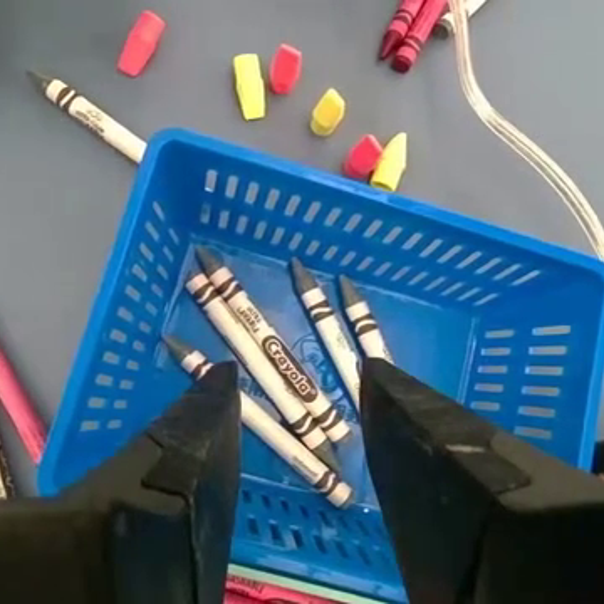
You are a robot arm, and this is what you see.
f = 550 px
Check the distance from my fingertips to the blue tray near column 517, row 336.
Estimated at 12.5 centimetres.
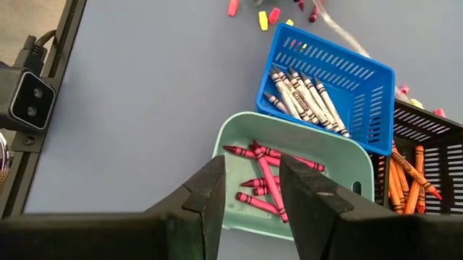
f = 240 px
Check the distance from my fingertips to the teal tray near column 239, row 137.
Estimated at 15.1 centimetres.
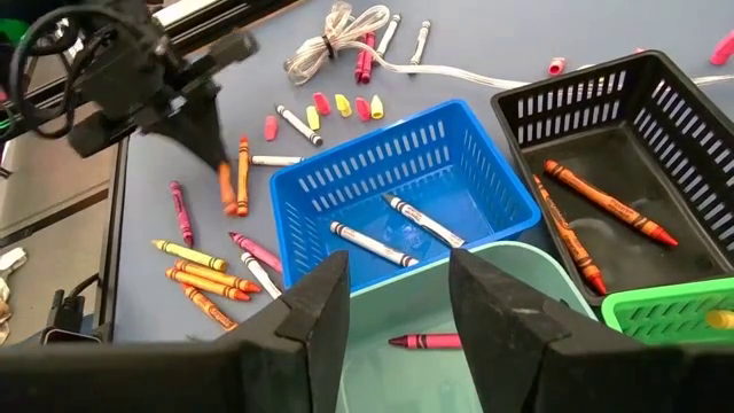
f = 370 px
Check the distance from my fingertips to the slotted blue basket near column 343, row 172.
Estimated at 18.3 centimetres.
